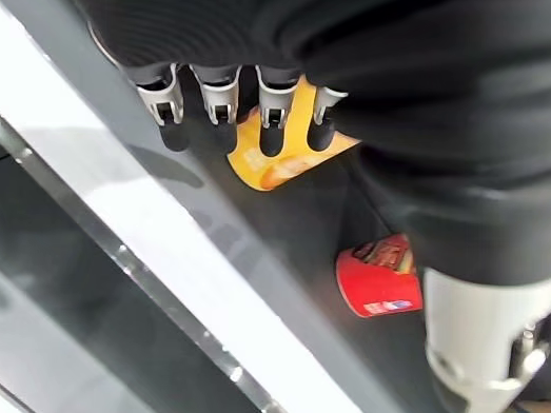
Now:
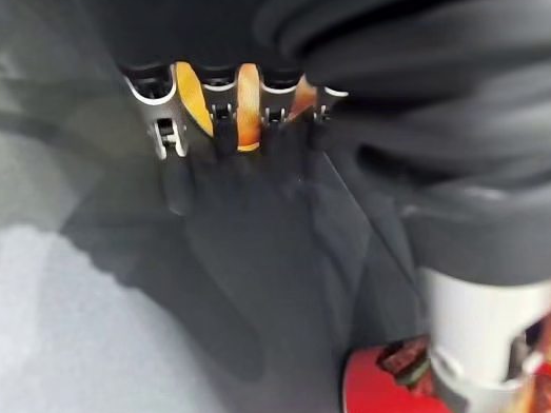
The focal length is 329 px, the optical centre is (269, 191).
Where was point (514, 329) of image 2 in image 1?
on the gripper
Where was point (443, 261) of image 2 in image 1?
on the gripper
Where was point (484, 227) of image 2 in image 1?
on the gripper
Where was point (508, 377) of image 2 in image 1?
on the gripper
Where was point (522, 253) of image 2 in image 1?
on the gripper
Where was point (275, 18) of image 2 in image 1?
on the gripper
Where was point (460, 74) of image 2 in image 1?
on the gripper
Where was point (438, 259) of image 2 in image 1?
on the gripper
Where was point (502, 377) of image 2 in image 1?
on the gripper
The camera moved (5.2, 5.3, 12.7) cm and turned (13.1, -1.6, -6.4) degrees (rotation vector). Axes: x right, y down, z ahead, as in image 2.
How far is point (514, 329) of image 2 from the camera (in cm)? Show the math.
In image 1: it moves with the camera, so can't triangulate
Depth: about 7.7 cm
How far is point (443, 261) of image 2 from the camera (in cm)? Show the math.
In image 1: it moves with the camera, so can't triangulate
Depth: about 7.4 cm
